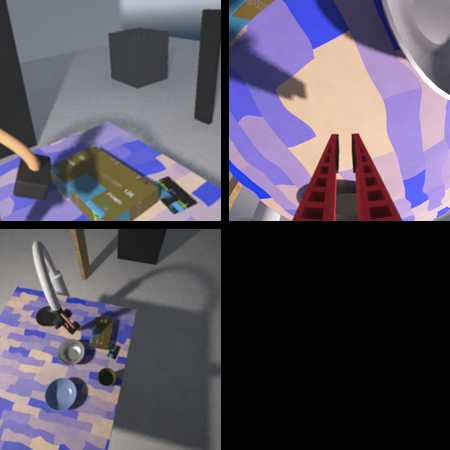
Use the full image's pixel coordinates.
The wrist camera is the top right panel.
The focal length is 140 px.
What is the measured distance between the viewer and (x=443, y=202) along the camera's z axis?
246mm

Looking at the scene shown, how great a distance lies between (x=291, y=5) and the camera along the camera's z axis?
0.331 feet

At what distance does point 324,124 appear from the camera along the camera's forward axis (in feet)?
0.492

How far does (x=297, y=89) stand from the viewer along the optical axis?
0.135 metres

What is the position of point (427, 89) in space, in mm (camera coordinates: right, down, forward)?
(94, -23, 131)

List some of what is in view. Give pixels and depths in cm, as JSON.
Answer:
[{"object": "bowl", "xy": [446, 43], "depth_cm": 10.5}]

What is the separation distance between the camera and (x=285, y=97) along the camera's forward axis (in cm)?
13.8

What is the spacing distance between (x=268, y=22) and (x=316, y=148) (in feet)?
0.489

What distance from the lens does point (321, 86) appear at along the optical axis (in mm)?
133

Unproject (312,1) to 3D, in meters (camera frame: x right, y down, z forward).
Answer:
(-0.025, -0.098, 0.100)

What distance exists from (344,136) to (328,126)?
0.022 m

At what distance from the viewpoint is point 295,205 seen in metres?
0.230

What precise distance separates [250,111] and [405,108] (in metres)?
0.178

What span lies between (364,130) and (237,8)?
0.567 feet

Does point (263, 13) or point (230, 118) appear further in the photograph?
point (230, 118)

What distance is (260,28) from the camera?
4.28 inches

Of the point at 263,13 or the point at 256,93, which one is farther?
the point at 256,93
